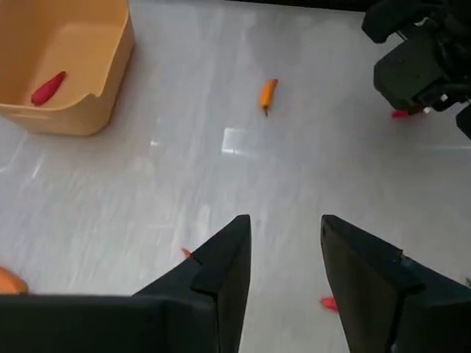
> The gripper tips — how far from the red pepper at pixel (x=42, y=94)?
43.0 cm
